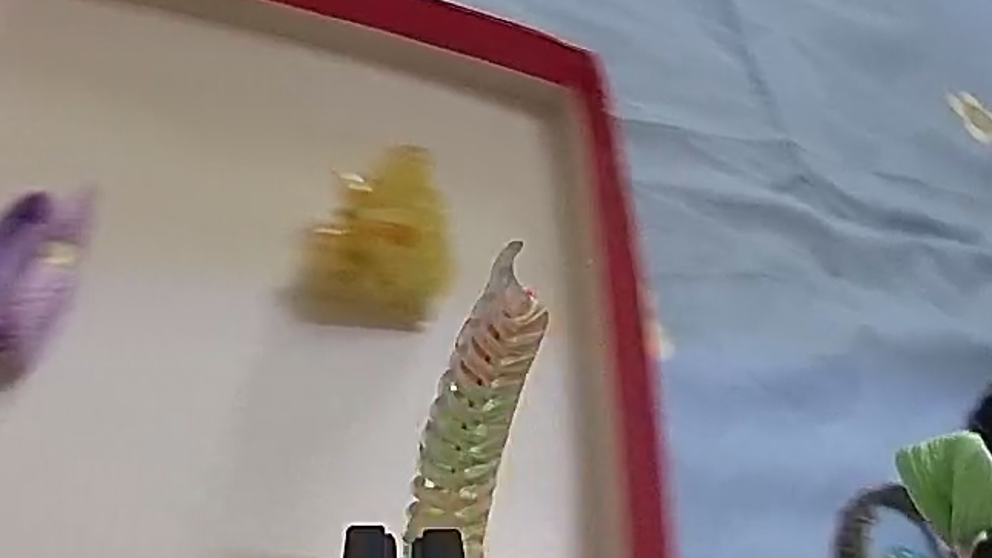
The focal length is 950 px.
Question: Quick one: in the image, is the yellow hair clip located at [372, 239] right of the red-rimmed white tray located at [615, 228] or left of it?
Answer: Left.

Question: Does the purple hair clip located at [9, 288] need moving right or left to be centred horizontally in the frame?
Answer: Right.

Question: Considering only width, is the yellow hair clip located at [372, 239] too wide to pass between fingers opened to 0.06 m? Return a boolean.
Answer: False

